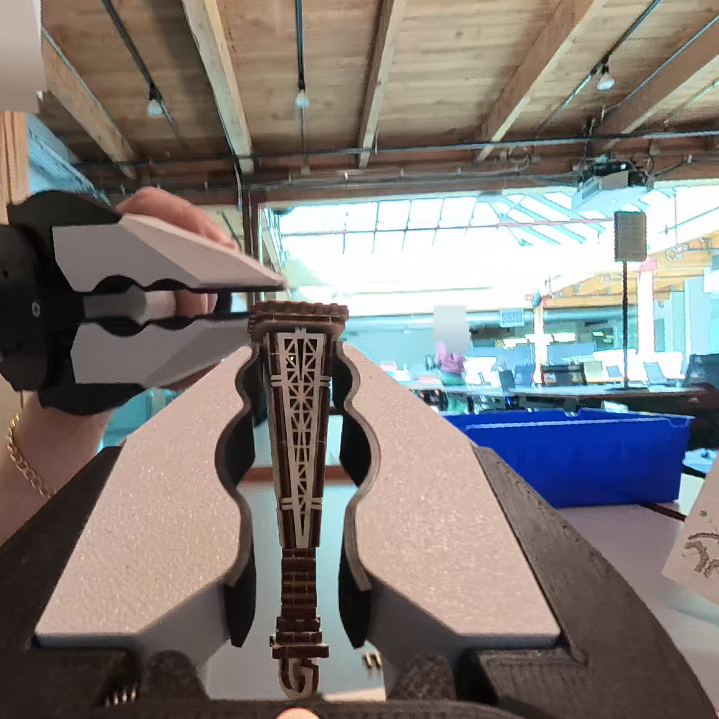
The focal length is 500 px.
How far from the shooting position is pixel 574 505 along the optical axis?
24.68 inches

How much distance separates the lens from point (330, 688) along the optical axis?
250 millimetres

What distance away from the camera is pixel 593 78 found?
4.749 m

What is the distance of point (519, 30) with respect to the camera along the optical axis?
406.7 centimetres

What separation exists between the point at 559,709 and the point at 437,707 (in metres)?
0.015

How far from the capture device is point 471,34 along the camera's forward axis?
4.044 m

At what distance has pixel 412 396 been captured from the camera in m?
0.110

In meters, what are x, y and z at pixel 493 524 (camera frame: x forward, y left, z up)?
(0.080, -0.020, -0.026)

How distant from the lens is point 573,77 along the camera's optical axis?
4716 mm

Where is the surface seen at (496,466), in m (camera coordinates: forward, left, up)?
(0.092, -0.023, -0.020)

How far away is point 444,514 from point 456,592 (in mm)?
14

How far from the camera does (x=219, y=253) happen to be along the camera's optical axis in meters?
0.163

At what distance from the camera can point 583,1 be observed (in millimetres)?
3605

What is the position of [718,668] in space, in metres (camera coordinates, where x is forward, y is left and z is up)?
(0.283, -0.188, -0.167)
